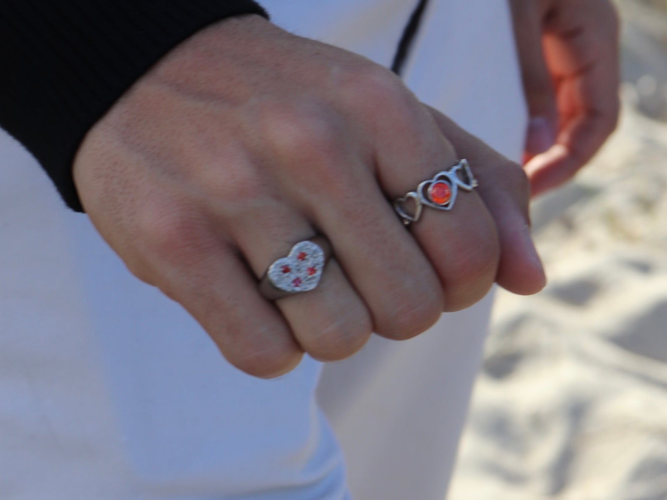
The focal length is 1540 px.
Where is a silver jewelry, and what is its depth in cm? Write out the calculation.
Position in the image: (435, 192)
Endpoints: (398, 214), (471, 171)
Apparent size = sqrt((471 - 398)^2 + (214 - 171)^2) = 85 px
True size: about 1.9 cm
Depth = focal length * true size / apparent size = 1540 * 1.9 / 85 = 34.4 cm
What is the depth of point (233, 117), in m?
0.347
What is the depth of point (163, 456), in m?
0.391
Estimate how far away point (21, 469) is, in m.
0.395
